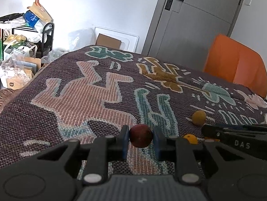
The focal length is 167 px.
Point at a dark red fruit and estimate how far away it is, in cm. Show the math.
Position in the image: (141, 135)
Edges: (141, 124), (141, 148)
Size in pixels = 148 - 124 = 24 px
Actual size ≈ 2.0 cm
Distance = focal length · actual size / size in pixels = 167 · 2.0 / 24 = 13.9 cm
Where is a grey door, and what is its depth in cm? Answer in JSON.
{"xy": [202, 5], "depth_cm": 147.9}
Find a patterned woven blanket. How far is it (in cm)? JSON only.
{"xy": [90, 97], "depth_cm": 25.8}
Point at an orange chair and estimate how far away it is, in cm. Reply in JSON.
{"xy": [236, 64], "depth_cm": 81.2}
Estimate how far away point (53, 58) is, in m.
1.387
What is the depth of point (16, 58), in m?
0.923
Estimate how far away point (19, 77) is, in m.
0.876
